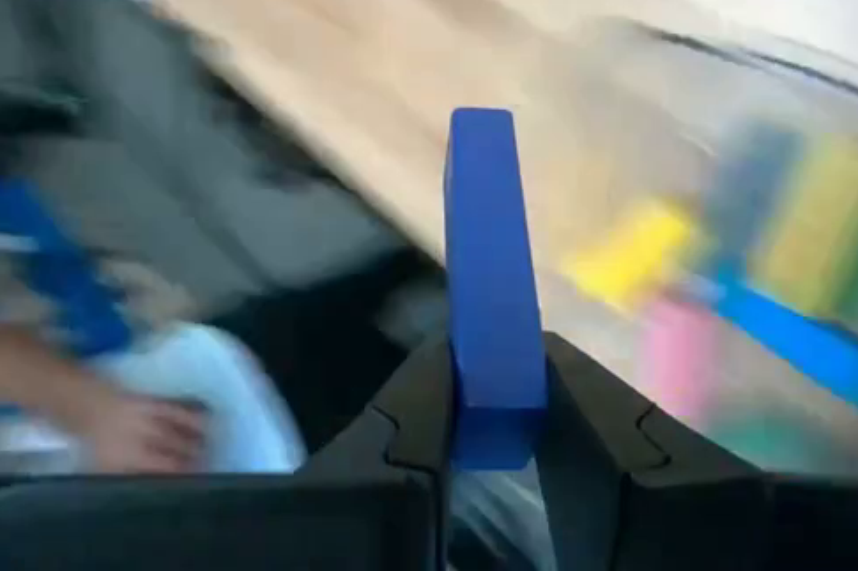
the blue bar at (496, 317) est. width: 15 mm.
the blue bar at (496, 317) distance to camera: 97 mm.
